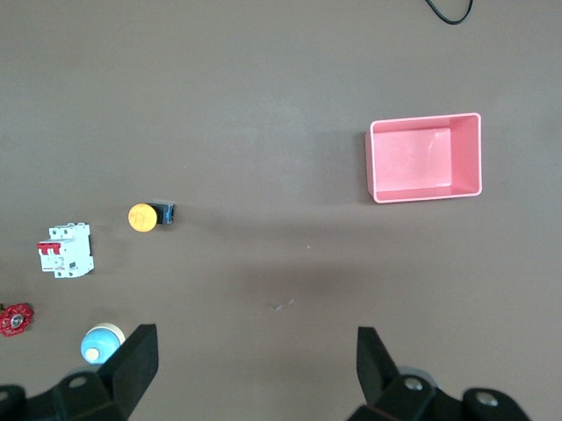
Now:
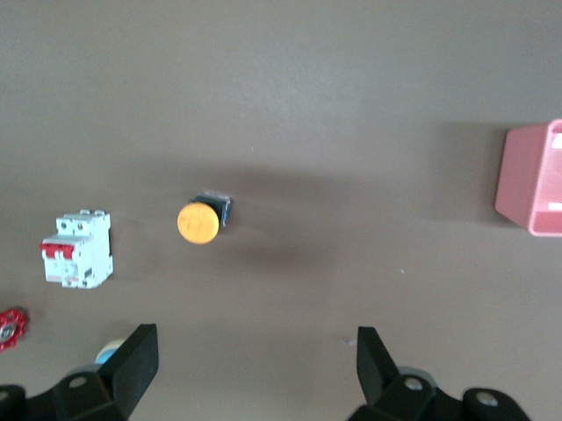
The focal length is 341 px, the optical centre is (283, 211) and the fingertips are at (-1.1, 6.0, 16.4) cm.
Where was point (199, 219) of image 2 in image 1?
[142, 214]
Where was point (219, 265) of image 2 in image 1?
[171, 254]
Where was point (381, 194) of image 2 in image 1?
[282, 189]
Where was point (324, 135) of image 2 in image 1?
[234, 151]
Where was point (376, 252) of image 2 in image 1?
[286, 233]
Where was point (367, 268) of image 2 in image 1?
[281, 247]
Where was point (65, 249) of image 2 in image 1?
[54, 246]
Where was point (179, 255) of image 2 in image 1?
[141, 250]
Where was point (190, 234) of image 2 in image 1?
[137, 225]
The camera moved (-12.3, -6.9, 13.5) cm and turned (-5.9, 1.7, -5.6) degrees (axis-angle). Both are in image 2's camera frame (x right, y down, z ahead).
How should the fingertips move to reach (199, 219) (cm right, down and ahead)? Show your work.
Same point in image 1: (142, 214)
Lens distortion: small
Without the rotation = (142, 214) rotated by (5.9, -1.7, 5.6) degrees = (131, 164)
Shift in x = 131 - 199 = -68 px
Pixels from centre = 131 - 283 = -152 px
Depth = (focal length · move right - pixels from centre · move ahead) / shift = (341 · (-12.3) - (-152) · 13.5) / (-68) = (-4194.3 - (-2052)) / (-68) = -2142.3 / (-68) = 31.5 cm
Right of the camera = (x - centre x) · depth / focal length = (199 - 283) · 31.5 / 341 = -7.8 cm
Down from the camera = (y - centre y) · depth / focal length = (219 - 211) · 31.5 / 341 = 0.7 cm
Offset = (right, down, depth) - fingertips = (-7.8, 0.7, 31.5) - (-1.1, 6.0, 16.4) = (-6.7, -5.3, 15.1) cm
Is that point where the fingertips would close? no
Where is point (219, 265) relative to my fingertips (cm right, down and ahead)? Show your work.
Same point in image 1: (171, 254)
Lens distortion: small
Without the rotation = (171, 254) rotated by (5.9, -1.7, 5.6) degrees = (158, 207)
Shift in x = 158 - 219 = -61 px
Pixels from centre = 158 - 283 = -125 px
Depth = (focal length · move right - pixels from centre · move ahead) / shift = (341 · (-12.3) - (-125) · 13.5) / (-61) = (-4194.3 - (-1687.5)) / (-61) = -2506.8 / (-61) = 41.1 cm
Right of the camera = (x - centre x) · depth / focal length = (219 - 283) · 41.1 / 341 = -7.7 cm
Down from the camera = (y - centre y) · depth / focal length = (265 - 211) · 41.1 / 341 = 6.5 cm
Offset = (right, down, depth) - fingertips = (-7.7, 6.5, 41.1) - (-1.1, 6.0, 16.4) = (-6.6, 0.5, 24.7) cm
Is that point where the fingertips would close? no
